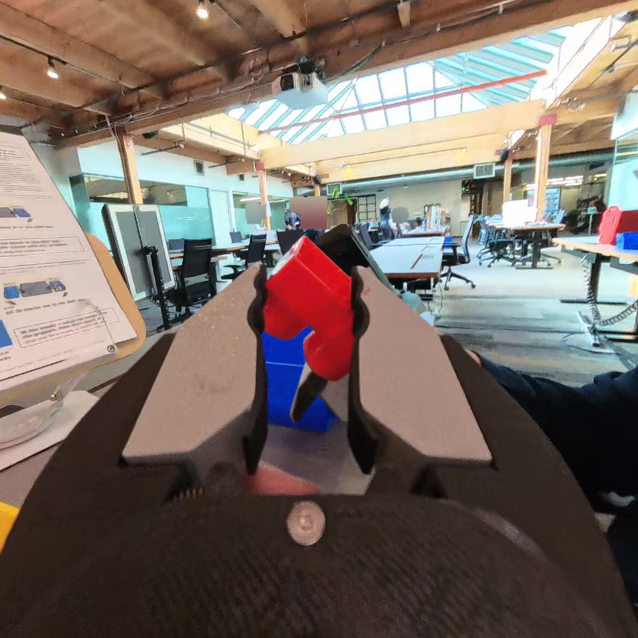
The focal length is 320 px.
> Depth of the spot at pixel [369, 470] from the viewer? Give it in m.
0.08 meters
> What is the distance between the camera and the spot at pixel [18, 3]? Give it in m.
2.99 meters
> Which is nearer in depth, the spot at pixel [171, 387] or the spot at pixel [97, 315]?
The spot at pixel [171, 387]
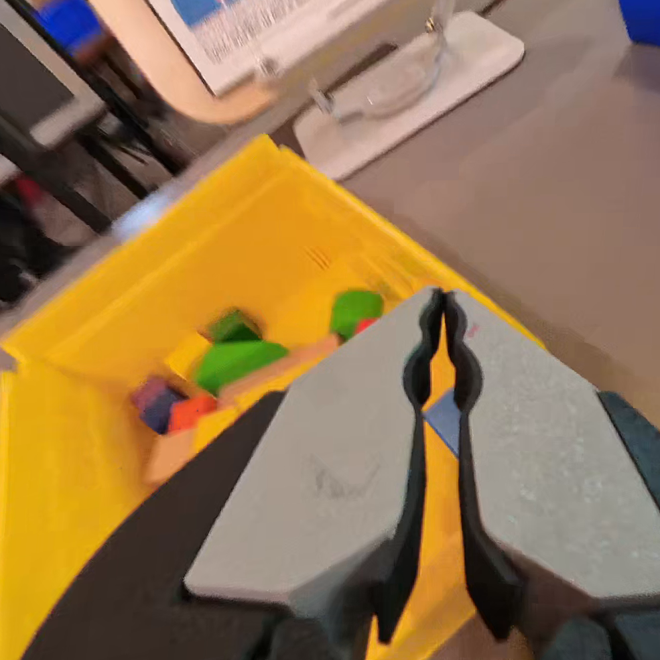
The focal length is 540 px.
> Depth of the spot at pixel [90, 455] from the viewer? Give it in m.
0.35 meters
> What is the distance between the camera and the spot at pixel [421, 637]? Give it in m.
0.19 meters
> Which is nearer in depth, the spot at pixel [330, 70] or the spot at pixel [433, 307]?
The spot at pixel [433, 307]
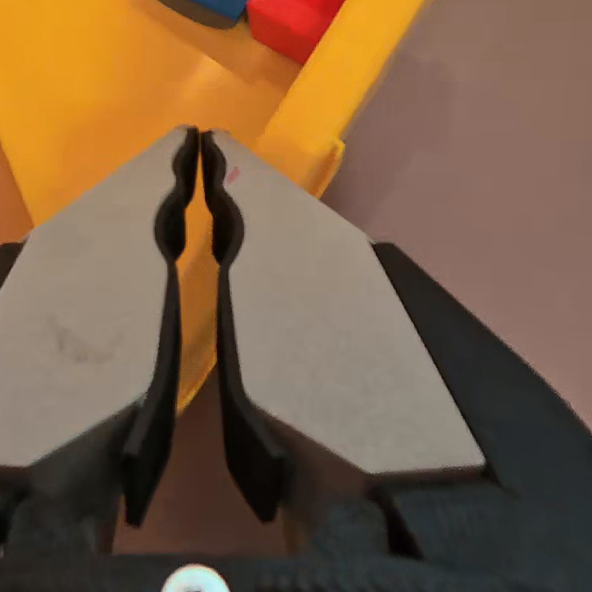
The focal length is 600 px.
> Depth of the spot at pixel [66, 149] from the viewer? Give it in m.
0.19 meters
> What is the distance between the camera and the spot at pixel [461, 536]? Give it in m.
0.07 meters
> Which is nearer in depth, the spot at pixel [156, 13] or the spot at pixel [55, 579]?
The spot at pixel [55, 579]
